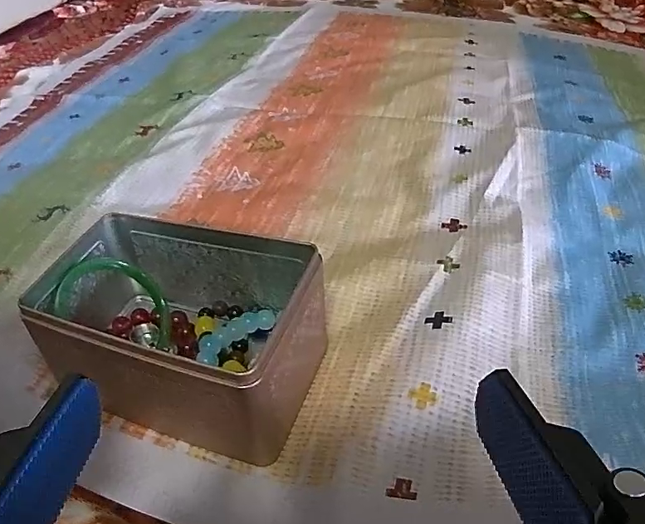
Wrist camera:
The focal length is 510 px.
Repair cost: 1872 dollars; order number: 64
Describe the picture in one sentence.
An open metal tin holding a green ring and colorful beads sits on a striped cloth, between two blue and black gripper fingers.
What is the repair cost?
The repair cost is 1872 dollars.
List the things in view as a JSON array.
["metal tin", "green bangle", "beads", "striped cloth", "floral fabric", "gripper fingers"]
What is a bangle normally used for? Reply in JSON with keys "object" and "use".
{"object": "bangle", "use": "worn around the wrist as jewelry"}
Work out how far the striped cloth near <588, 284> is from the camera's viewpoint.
32.7 cm
